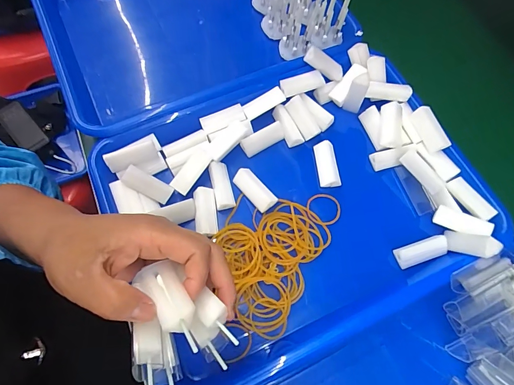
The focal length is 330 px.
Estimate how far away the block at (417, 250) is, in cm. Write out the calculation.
Edge pixels: (396, 261), (447, 243)
Actual span ≈ 4.9 cm
Apparent span = √((447 - 396)² + (261 - 243)²) = 54 px
Distance from the camera = focal length × actual span / apparent span = 330 × 4.9 / 54 = 29.9 cm
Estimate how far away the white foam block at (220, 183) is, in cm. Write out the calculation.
Edge pixels: (215, 161), (226, 210)
Actual span ≈ 4.8 cm
Apparent span = √((226 - 215)² + (210 - 161)²) = 50 px
Distance from the camera = focal length × actual span / apparent span = 330 × 4.8 / 50 = 31.7 cm
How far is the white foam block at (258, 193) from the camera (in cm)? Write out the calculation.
Edge pixels: (237, 171), (272, 208)
Actual span ≈ 4.9 cm
Apparent span = √((272 - 237)² + (208 - 171)²) = 51 px
Distance from the camera = focal length × actual span / apparent span = 330 × 4.9 / 51 = 31.7 cm
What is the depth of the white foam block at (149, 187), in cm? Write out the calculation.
Edge pixels: (122, 171), (170, 198)
Actual span ≈ 5.0 cm
Apparent span = √((170 - 122)² + (198 - 171)²) = 55 px
Distance from the camera = focal length × actual span / apparent span = 330 × 5.0 / 55 = 30.0 cm
